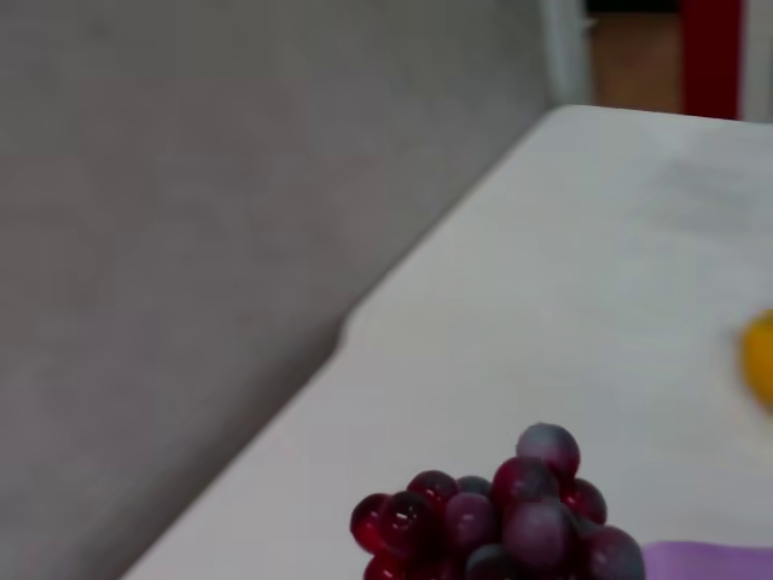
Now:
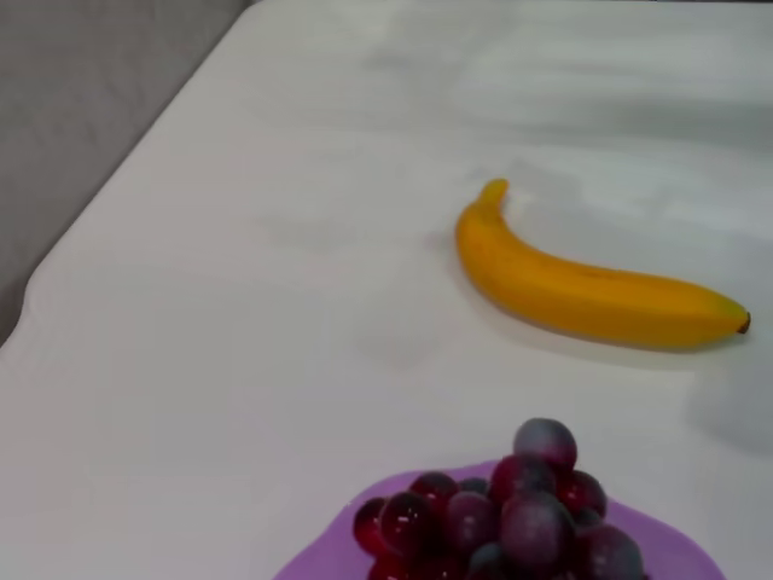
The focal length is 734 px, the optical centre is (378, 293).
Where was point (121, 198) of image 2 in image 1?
[429, 259]
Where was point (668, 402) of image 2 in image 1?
out of view
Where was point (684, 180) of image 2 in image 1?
out of view
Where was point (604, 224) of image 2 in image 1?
out of view
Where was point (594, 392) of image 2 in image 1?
out of view
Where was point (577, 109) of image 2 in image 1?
out of view
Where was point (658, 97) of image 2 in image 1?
out of view
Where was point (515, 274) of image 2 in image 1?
out of view
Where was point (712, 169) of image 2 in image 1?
out of view
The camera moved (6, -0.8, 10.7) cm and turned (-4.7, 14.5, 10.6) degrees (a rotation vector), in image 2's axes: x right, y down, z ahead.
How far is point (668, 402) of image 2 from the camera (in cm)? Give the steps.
In image 1: out of view, so can't triangulate
Depth ≈ 36.6 cm
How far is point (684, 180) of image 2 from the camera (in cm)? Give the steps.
In image 1: out of view, so can't triangulate
Depth ≈ 46.0 cm
